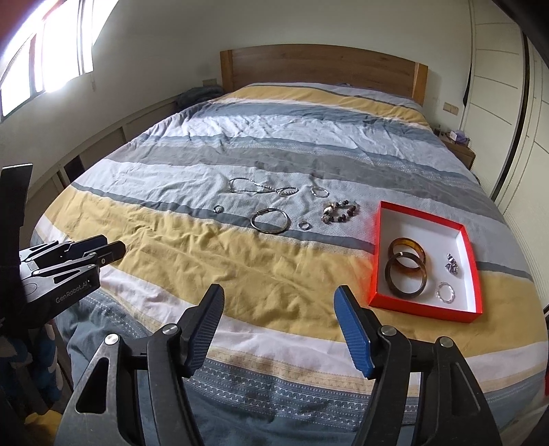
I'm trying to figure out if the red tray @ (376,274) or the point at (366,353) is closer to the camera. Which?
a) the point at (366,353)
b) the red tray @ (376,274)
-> a) the point at (366,353)
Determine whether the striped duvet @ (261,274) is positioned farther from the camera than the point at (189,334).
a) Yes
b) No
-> a) Yes
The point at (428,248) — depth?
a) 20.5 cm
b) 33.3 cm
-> b) 33.3 cm
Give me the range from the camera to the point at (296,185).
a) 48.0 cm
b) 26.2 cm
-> a) 48.0 cm
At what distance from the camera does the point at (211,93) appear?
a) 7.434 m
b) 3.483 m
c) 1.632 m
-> c) 1.632 m
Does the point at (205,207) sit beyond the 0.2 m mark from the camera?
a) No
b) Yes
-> b) Yes
